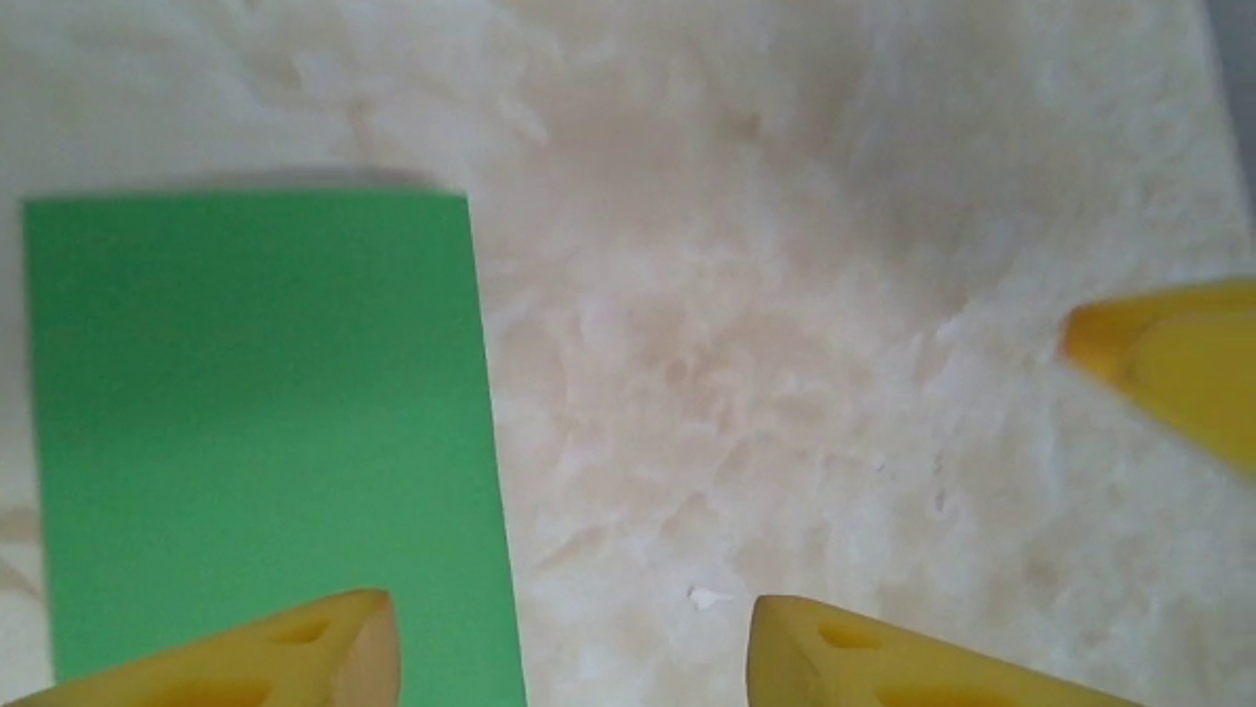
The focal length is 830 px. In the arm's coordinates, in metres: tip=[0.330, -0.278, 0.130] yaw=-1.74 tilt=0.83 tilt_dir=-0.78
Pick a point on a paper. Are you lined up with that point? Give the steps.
Paper: pixel (252, 410)
Spot straight below the gripper: (303, 559)
Offset right in the picture ≈ -0.014 m
Offset up in the picture ≈ 0.033 m
Picture right, in the arm's axes = (cos(yaw), sin(yaw)) = (cos(-1.74), sin(-1.74)) = (-0.168, -0.986)
Picture up, in the arm's axes = (-sin(yaw), cos(yaw)) = (0.986, -0.168)
Move = offset right * picture right + offset up * picture up = -0.014 * (-0.168, -0.986) + 0.033 * (0.986, -0.168) = (0.035, 0.008) m
Goal = tip + move = (0.330, -0.278) + (0.035, 0.008) = (0.365, -0.270) m
Length of the move = sqrt(0.035^2 + 0.008^2) = 0.036 m
Lined up (within 0.02 m)? 0.036 >= 0.02, so no
